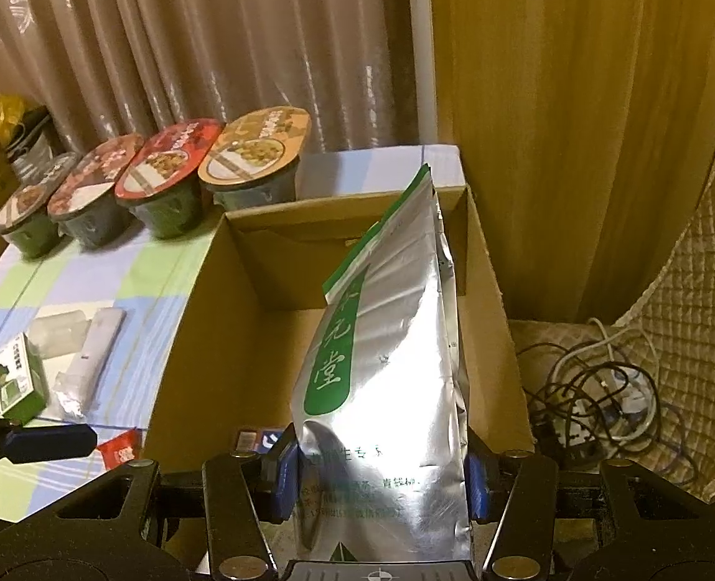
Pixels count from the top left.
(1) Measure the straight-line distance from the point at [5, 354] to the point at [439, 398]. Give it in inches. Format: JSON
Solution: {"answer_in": 22.9}
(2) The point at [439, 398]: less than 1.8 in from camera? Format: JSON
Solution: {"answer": false}
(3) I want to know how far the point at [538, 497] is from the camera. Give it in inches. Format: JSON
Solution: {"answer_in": 2.9}
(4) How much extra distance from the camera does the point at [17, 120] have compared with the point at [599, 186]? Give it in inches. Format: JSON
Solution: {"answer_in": 22.4}
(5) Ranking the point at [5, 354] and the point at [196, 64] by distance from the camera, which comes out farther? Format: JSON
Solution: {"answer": "point at [196, 64]"}
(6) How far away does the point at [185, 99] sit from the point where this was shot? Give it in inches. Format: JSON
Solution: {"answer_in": 56.6}
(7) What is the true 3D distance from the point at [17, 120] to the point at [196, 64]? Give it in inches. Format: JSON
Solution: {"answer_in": 27.5}
